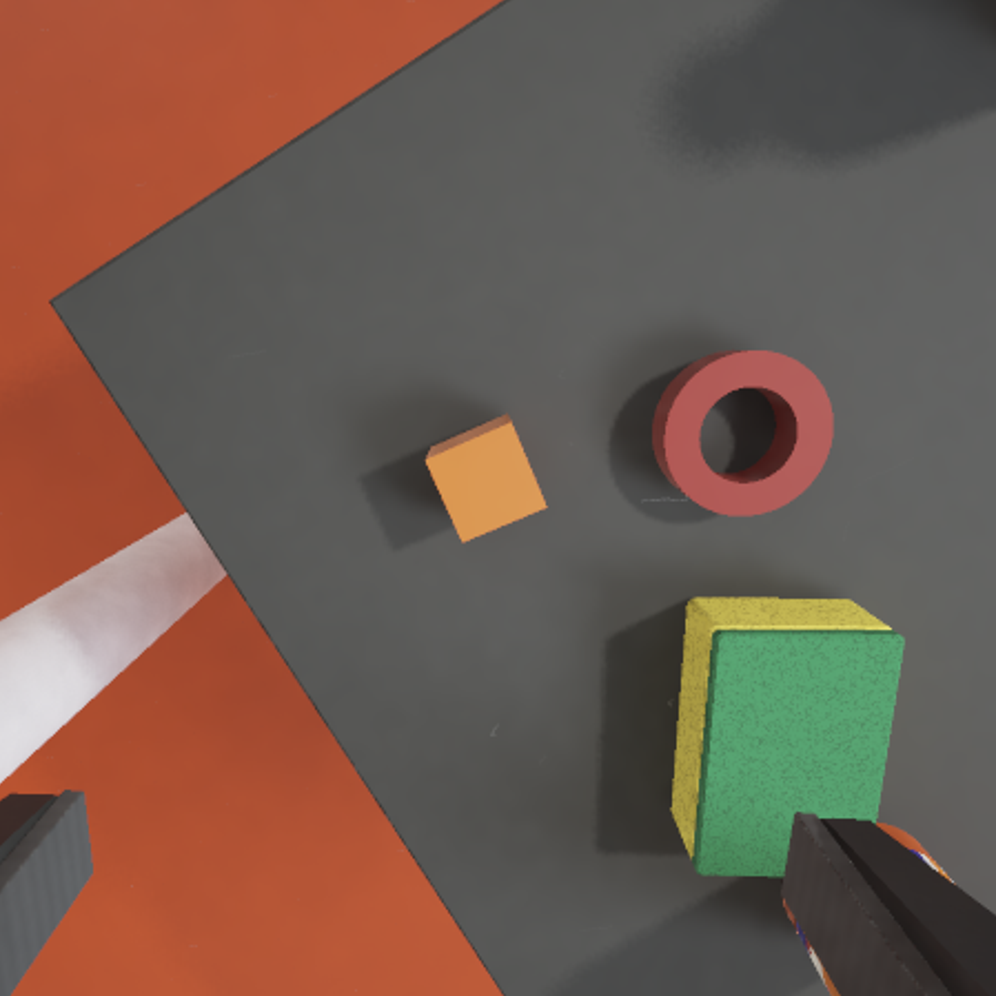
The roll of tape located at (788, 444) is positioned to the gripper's right.
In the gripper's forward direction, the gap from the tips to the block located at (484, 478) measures 17.4 centimeters.
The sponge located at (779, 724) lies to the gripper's right.
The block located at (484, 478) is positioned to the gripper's right.
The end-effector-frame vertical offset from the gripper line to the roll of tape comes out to 1.6 centimeters up.
